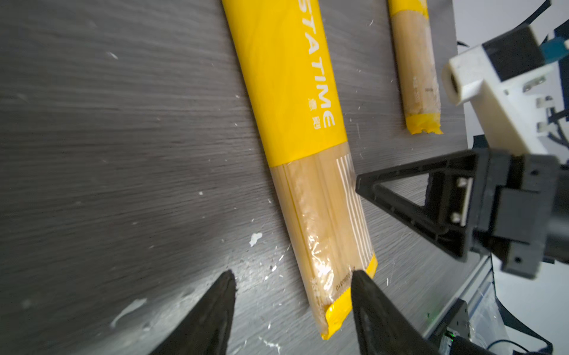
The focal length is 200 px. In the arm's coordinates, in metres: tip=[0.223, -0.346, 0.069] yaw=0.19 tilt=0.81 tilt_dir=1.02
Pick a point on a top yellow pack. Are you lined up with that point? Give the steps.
Top yellow pack: at (277, 28)
Going straight down, the gripper lands at: (242, 254)
Error right in the image: about 0.011 m
Error up in the image: about 0.148 m
Image right, in the arm's axes = (cos(yaw), sin(yaw)) = (cos(0.19), sin(0.19)) = (0.982, 0.189)
Image up, in the arm's axes = (-sin(yaw), cos(yaw)) = (-0.189, 0.982)
Move = error right * image right + error up * image up = 0.011 * (0.982, 0.189) + 0.148 * (-0.189, 0.982) = (-0.017, 0.147) m
Goal = tip + move = (0.223, -0.346) + (-0.017, 0.147) = (0.206, -0.199) m
Length of the move = sqrt((-0.017)^2 + 0.147^2) = 0.148 m
Lined up (within 0.02 m)? 0.148 >= 0.02, so no
